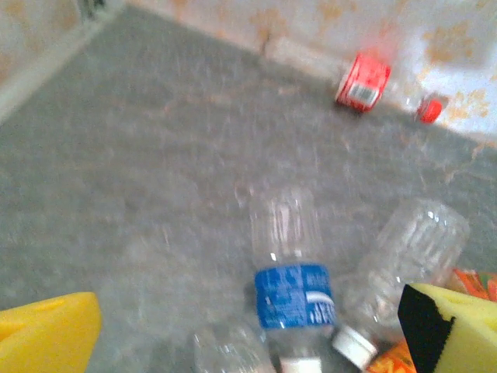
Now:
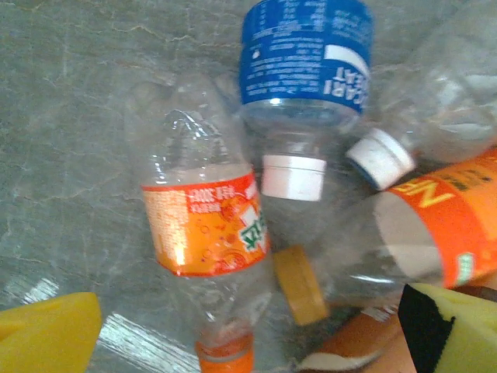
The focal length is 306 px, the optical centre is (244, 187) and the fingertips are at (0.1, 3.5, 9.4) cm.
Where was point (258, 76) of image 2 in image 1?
[272, 313]
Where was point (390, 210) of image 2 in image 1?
out of view
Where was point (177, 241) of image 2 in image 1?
out of view
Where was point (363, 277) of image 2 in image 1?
out of view
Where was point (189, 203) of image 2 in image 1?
out of view
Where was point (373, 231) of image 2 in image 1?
out of view
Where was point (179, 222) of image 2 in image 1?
out of view
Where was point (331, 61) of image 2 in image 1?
[310, 300]
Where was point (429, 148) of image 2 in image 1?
[381, 335]
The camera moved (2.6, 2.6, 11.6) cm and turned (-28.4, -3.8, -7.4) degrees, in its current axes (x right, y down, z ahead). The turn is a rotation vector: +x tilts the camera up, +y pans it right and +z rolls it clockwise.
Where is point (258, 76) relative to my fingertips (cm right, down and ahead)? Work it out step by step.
Match in image 1: (272, 313)
Lens distortion: small
Without the rotation = (272, 313) rotated by (28.4, 3.8, 7.4) degrees = (284, 159)
Disparity in y = 159 - 76 = 83 px
Pixels from centre = 159 - 187 = -28 px
Depth = (focal length * move down - pixels from centre * move ahead) / disparity = (306 * 2.6 - (-28) * 11.6) / 83 = (795.6 - (-324.8)) / 83 = 1120.4 / 83 = 13.5 cm
Right of the camera = (x - centre x) * depth / focal length = (258 - 244) * 13.5 / 306 = 0.6 cm
Down from the camera = (y - centre y) * depth / focal length = (76 - 187) * 13.5 / 306 = -4.9 cm
Offset = (right, down, depth) - fingertips = (0.6, -4.9, 13.5) - (0.1, 3.5, 9.4) = (0.5, -8.4, 4.1) cm
Between the fingers? no
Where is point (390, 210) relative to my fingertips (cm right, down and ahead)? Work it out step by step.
Match in image 1: out of view, so can't triangulate
Depth ≈ 15.6 cm
Right of the camera = (x - centre x) * depth / focal length = (390 - 244) * 15.6 / 306 = 7.4 cm
Down from the camera = (y - centre y) * depth / focal length = (210 - 187) * 15.6 / 306 = 1.2 cm
Offset = (right, down, depth) - fingertips = (7.4, 1.2, 15.6) - (0.1, 3.5, 9.4) = (7.3, -2.3, 6.2) cm
Between the fingers? no
